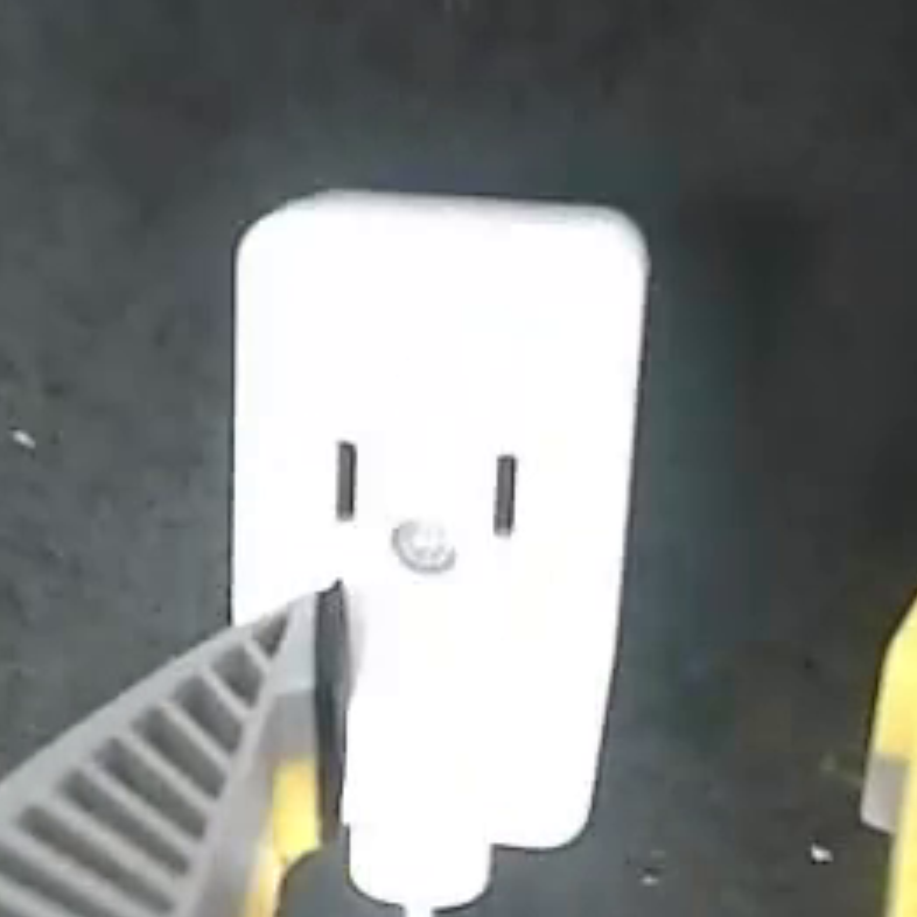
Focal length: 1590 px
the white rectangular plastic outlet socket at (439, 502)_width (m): 0.03
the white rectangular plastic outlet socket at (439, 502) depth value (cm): 12
